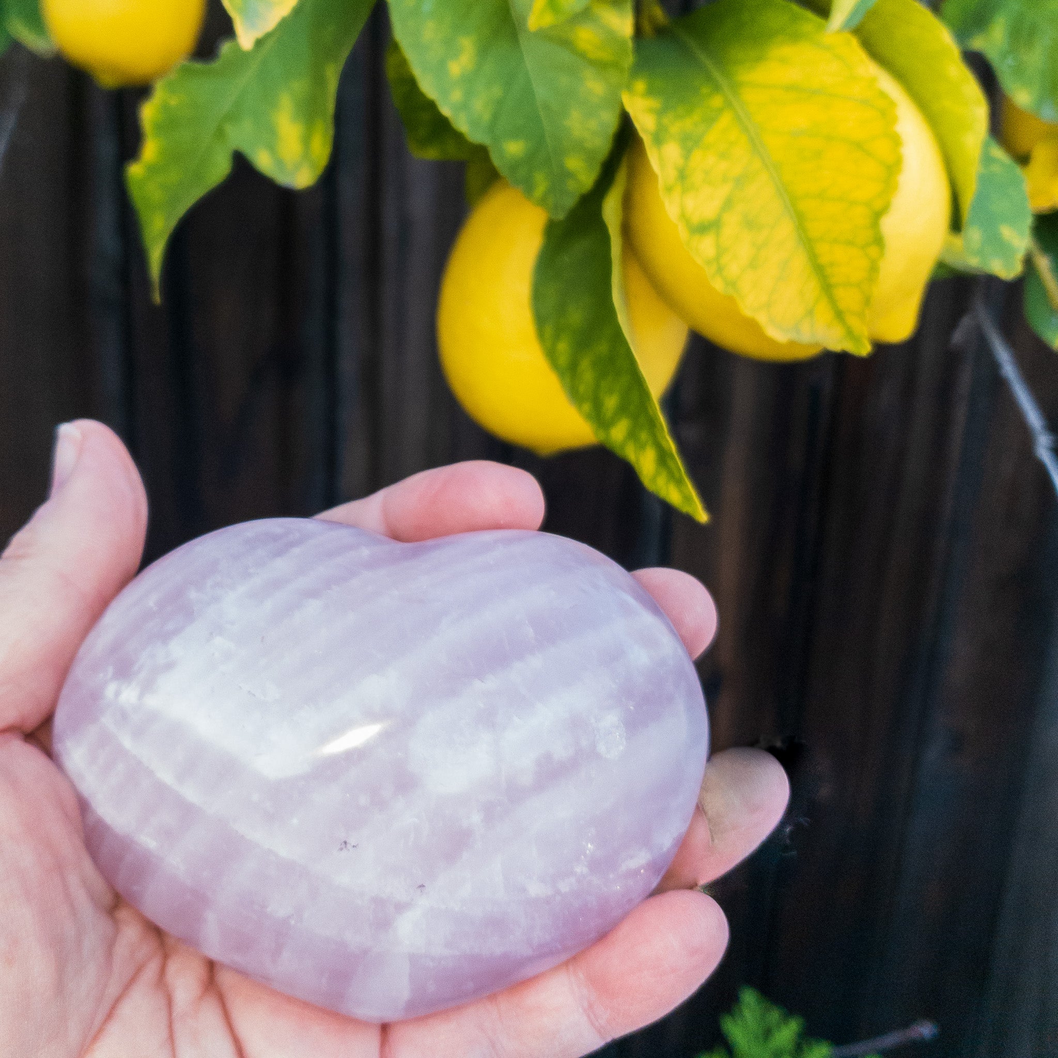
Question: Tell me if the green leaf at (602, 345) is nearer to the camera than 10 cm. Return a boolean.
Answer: False

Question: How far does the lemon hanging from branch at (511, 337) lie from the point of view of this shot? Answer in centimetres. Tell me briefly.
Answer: 34.1 cm.

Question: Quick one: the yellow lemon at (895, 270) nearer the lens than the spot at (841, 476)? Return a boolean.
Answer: True

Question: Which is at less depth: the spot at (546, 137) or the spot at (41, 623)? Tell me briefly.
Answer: Should be the spot at (546, 137).

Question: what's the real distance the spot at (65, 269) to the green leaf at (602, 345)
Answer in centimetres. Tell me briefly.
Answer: Roughly 21.8 cm in a straight line.

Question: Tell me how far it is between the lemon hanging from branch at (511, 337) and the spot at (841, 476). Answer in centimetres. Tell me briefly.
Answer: About 20.2 cm apart.

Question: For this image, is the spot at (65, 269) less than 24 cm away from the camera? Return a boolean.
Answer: False

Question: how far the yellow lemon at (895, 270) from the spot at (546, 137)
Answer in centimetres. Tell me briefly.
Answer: Approximately 7.9 cm.

